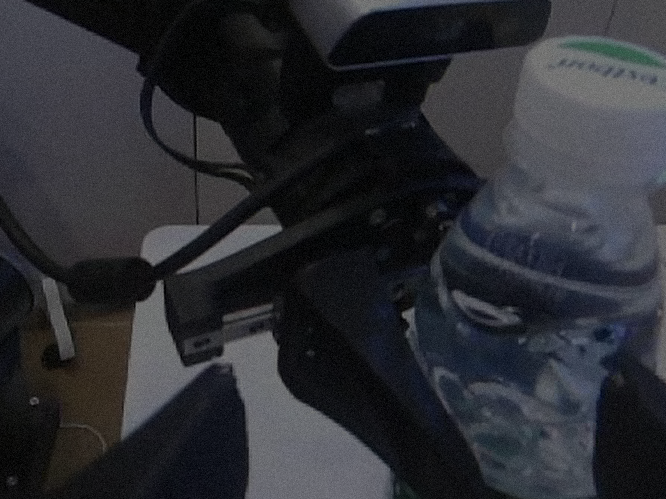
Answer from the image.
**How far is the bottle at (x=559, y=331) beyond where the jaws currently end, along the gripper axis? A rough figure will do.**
Approximately 6 centimeters.

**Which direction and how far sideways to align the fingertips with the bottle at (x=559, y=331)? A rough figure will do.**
Right: 4 centimeters.

